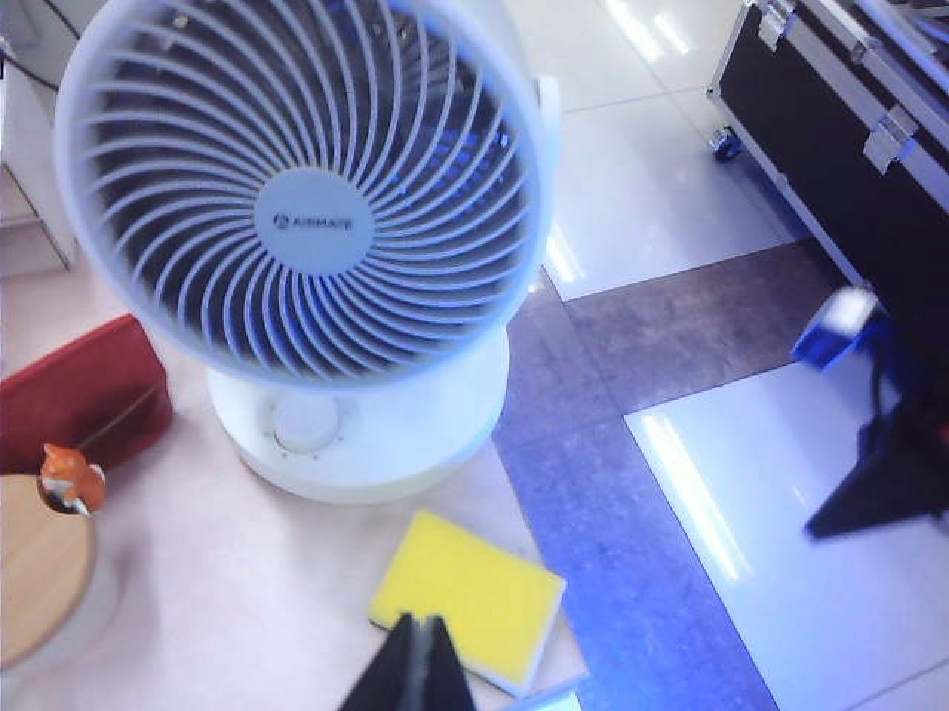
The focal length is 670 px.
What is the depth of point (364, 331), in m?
0.310
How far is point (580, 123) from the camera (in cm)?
187.4
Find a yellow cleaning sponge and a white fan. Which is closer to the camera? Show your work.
Yellow cleaning sponge: at (496, 599), depth ≈ 39.5 cm
White fan: at (304, 184), depth ≈ 25.6 cm
Comparison: 25.6 < 39.5
Closer to the camera: white fan
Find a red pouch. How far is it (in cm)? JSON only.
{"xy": [94, 399], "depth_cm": 41.9}
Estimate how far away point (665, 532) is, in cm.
124.6
